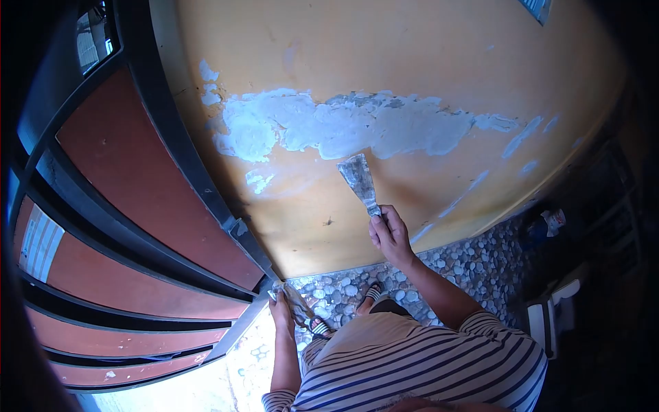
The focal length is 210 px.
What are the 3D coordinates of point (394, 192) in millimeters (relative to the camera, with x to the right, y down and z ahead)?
(165, -34, 562)

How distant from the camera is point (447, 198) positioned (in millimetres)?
681

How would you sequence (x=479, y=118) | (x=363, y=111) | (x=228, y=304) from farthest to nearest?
(x=228, y=304) > (x=479, y=118) > (x=363, y=111)

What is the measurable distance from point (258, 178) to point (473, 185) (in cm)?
67.7

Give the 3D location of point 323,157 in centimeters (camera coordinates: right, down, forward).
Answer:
(-1.9, -8.7, 38.4)

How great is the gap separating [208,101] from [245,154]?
12.6 cm

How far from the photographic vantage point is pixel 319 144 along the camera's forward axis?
351 millimetres

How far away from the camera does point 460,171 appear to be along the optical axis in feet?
1.710

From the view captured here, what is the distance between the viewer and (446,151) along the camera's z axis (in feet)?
1.396

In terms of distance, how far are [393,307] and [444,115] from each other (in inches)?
30.84

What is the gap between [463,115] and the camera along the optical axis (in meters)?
0.330

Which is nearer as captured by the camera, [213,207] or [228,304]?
[213,207]

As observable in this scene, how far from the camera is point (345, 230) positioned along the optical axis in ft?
2.426

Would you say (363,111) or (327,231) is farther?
(327,231)

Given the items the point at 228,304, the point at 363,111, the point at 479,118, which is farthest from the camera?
the point at 228,304

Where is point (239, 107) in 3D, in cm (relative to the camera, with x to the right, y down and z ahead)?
(-13.0, -13.4, 24.6)

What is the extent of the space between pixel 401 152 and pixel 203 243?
1.441ft

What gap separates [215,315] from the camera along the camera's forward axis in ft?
1.915

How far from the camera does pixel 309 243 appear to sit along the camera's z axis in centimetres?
81.0

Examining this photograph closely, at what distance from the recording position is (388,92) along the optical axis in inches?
10.72

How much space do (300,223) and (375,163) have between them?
30.9 cm

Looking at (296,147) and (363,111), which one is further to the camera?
(296,147)

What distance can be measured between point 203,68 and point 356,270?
1496 mm
